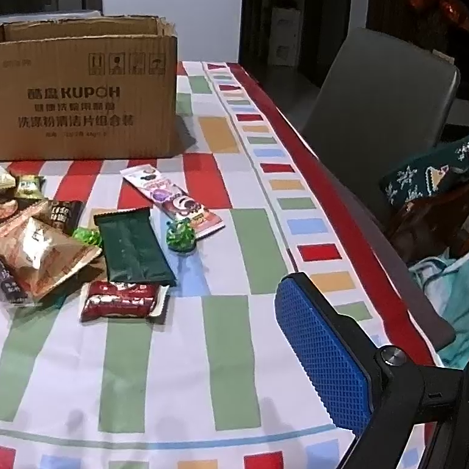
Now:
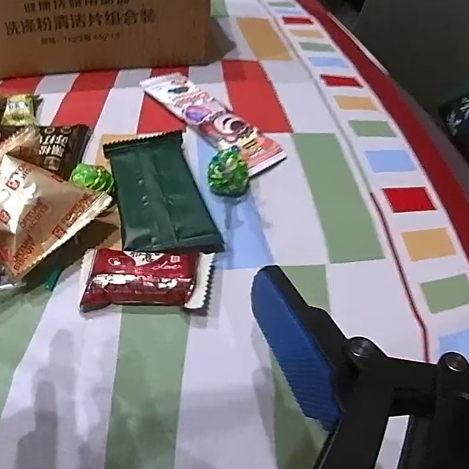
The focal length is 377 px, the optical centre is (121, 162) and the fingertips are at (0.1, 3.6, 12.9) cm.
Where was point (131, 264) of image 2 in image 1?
[115, 289]
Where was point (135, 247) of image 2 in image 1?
[116, 280]
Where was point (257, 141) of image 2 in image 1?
[203, 214]
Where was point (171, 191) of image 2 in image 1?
[141, 247]
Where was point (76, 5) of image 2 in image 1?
[74, 109]
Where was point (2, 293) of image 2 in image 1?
[25, 310]
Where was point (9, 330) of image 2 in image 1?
[30, 334]
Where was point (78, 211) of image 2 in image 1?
[79, 257]
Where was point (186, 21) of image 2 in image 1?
[156, 126]
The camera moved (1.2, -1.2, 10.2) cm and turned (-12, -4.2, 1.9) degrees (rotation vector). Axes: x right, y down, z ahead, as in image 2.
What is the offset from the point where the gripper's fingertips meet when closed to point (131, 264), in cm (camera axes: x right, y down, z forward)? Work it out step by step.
Match in image 1: (115, 289)
Lens distortion: too large to triangulate
Depth ≈ 16.9 cm
Right of the camera = (x - centre x) × depth / focal length = (131 - 121) × 16.9 / 377 = 0.4 cm
Down from the camera = (y - centre y) × depth / focal length = (264 - 162) × 16.9 / 377 = 4.6 cm
From the fingertips = (right, down, depth) - fingertips = (0.4, 4.6, 16.9) - (0.1, 3.6, 12.9) = (0.3, 1.0, 4.0) cm
If I closed now, would that point be between the fingertips? no
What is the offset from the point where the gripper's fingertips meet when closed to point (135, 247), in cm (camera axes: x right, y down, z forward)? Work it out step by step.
Match in image 1: (116, 280)
Lens distortion: too large to triangulate
Depth ≈ 18.9 cm
Right of the camera = (x - centre x) × depth / focal length = (135 - 121) × 18.9 / 377 = 0.7 cm
Down from the camera = (y - centre y) × depth / focal length = (247 - 162) × 18.9 / 377 = 4.3 cm
From the fingertips = (right, down, depth) - fingertips = (0.7, 4.3, 18.9) - (0.1, 3.6, 12.9) = (0.6, 0.7, 6.0) cm
If I closed now, would that point be between the fingertips? no
